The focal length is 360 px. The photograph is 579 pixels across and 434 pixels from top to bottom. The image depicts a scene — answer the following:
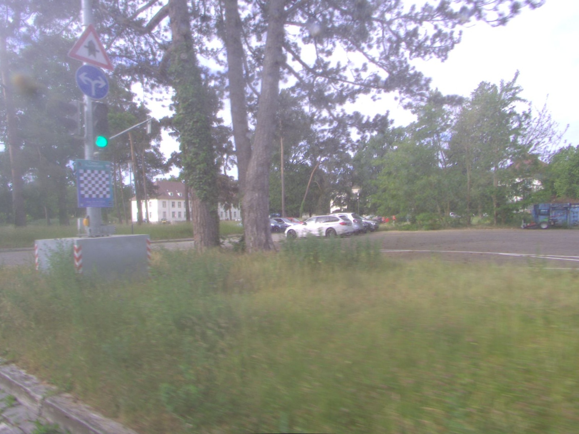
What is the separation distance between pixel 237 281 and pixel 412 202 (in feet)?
84.5

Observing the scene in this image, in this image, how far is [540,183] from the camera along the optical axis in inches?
931

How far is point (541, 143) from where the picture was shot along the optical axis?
25.7m

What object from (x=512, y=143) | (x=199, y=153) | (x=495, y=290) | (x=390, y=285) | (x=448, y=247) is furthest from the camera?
(x=512, y=143)

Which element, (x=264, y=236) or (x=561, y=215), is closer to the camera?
(x=264, y=236)

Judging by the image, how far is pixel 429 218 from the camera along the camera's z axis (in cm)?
2647

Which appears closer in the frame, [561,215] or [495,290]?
[495,290]

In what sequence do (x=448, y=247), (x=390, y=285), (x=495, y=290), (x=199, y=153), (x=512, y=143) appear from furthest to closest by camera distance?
(x=512, y=143) > (x=448, y=247) > (x=199, y=153) > (x=390, y=285) > (x=495, y=290)

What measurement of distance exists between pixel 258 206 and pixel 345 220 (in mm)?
13067

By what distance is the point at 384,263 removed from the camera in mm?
7301

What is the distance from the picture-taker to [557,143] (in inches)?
922

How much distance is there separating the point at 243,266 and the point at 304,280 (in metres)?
1.56

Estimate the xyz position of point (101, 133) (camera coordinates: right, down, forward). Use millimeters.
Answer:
(-3472, -1482, 6572)

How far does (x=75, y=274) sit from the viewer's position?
15.7 feet

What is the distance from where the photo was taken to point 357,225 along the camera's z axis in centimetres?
2401

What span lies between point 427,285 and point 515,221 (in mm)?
25275

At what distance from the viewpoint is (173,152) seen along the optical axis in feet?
131

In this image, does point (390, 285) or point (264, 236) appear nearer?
point (390, 285)

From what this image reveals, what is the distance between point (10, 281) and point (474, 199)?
28.1 metres

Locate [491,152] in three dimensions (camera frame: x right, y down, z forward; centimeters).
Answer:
(1402, -432, 2477)

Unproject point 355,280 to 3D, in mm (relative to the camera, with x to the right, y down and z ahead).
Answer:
(1103, 1020, 5932)

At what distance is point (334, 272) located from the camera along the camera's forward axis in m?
6.75

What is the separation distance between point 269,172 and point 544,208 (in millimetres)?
24535
